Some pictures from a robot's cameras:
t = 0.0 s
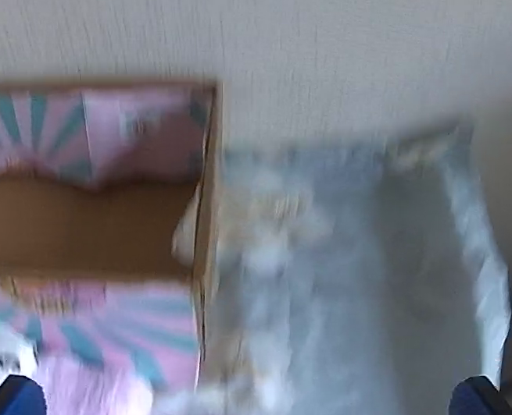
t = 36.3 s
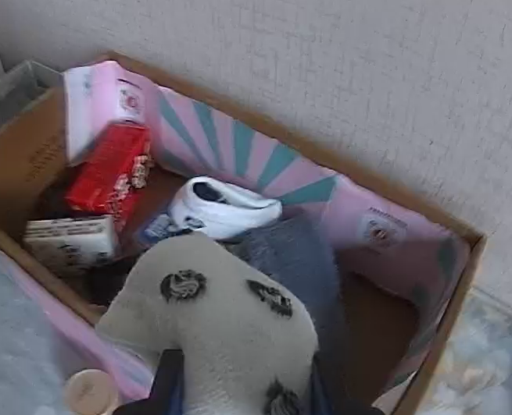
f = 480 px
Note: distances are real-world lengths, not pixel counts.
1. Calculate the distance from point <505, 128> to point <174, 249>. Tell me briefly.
0.186 metres
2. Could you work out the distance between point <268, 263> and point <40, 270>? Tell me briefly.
About 0.137 metres.
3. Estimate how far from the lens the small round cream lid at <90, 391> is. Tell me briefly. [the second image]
Estimated at 0.256 metres.
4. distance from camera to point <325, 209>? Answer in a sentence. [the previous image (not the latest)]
It's roughly 0.396 metres from the lens.
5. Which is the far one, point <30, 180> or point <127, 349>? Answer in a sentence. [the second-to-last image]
Point <30, 180>, it's more distant.
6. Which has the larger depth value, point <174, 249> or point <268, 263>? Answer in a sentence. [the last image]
The farther one is point <268, 263>.
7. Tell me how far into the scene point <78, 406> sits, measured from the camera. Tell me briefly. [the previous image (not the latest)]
Estimated at 0.250 metres.
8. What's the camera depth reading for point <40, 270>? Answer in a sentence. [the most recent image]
I'd say 0.242 metres.
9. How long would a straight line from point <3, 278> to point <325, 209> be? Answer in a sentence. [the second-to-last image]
The distance is about 0.259 metres.
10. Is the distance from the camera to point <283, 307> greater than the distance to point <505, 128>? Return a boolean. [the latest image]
false
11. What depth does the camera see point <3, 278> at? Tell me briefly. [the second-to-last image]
Looks like 0.218 metres.
